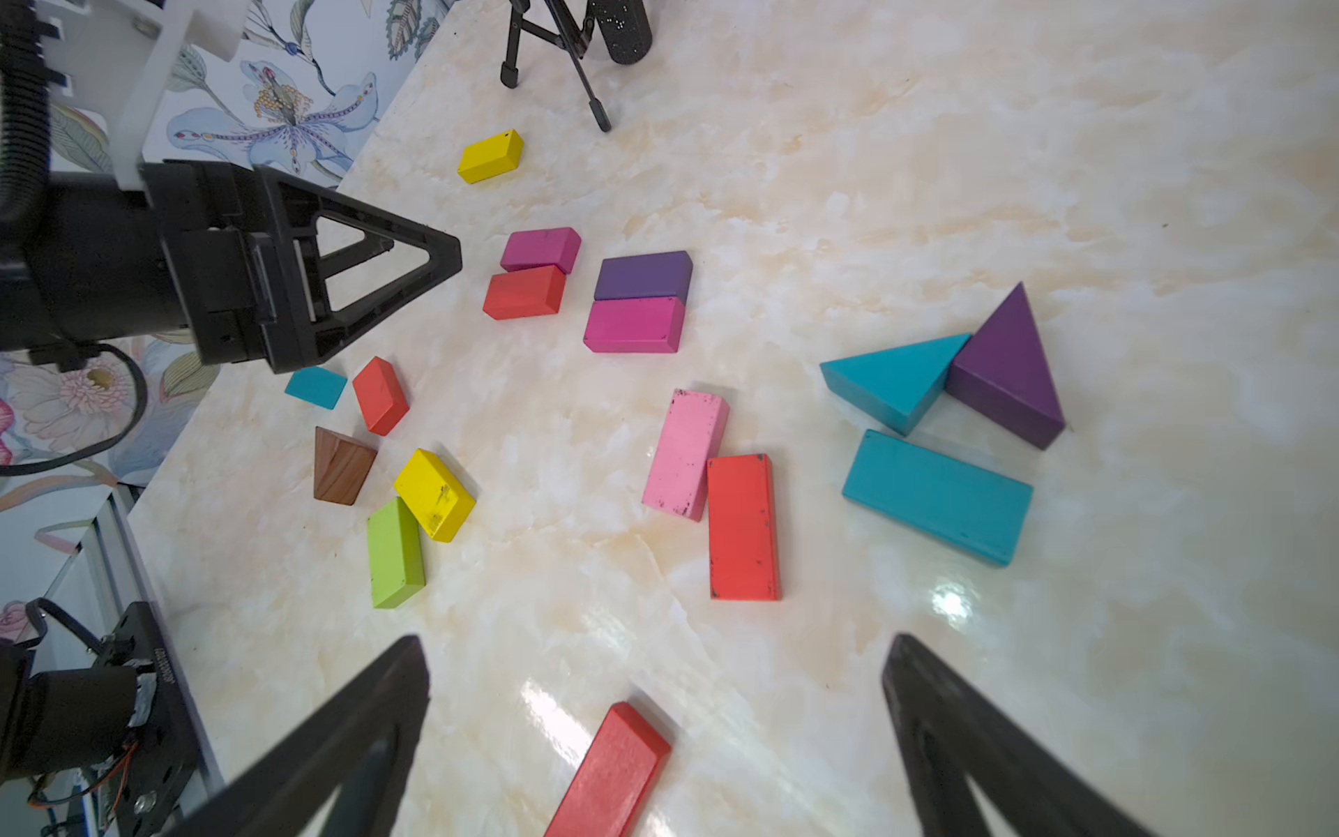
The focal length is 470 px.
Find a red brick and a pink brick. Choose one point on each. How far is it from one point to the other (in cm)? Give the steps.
Red brick: pixel (741, 526), depth ~ 21.5 cm
Pink brick: pixel (684, 453), depth ~ 24.1 cm
Difference across the image ~ 3.8 cm
Depth difference = 24.1 - 21.5 = 2.6 cm
Distance = sqrt(difference across the image**2 + depth difference**2) = sqrt(3.8**2 + 2.6**2) = 4.6 cm
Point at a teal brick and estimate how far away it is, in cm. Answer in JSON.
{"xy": [938, 496], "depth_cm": 18.5}
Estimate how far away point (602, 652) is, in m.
0.238
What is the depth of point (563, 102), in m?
0.429
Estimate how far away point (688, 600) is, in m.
0.229
